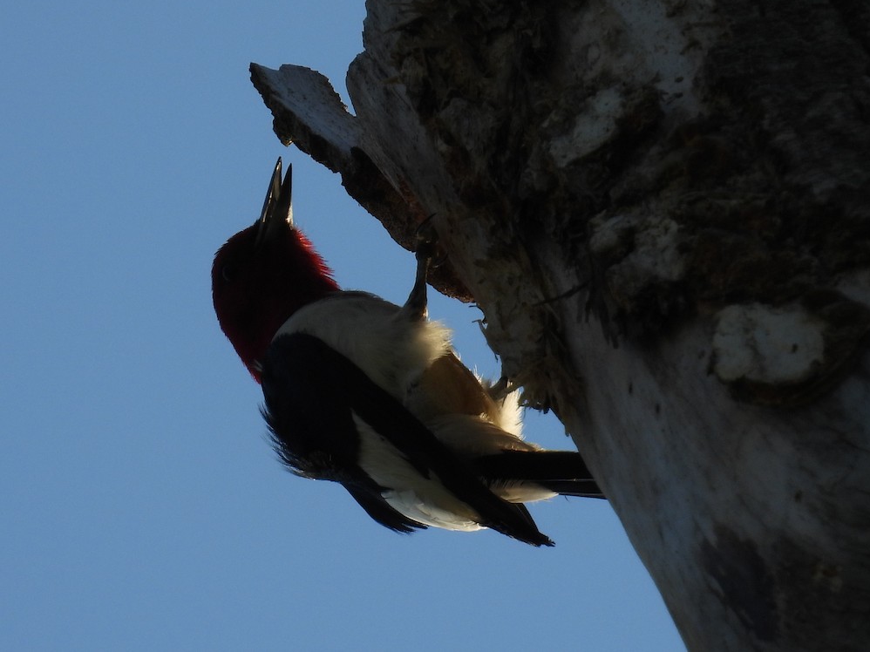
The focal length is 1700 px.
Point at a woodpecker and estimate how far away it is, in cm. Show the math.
Pixel: (377, 391)
Edge pixels: (218, 250), (550, 542)
Span in pixels = sqrt((550 - 218)^2 + (542 - 250)^2) = 442 px
Actual span ≈ 16.5 cm
Distance from the camera = focal length * actual span / span in pixels = 1700 * 16.5 / 442 = 63.5 cm
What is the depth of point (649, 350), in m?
0.417
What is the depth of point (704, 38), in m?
0.437
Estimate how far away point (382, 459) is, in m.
0.626
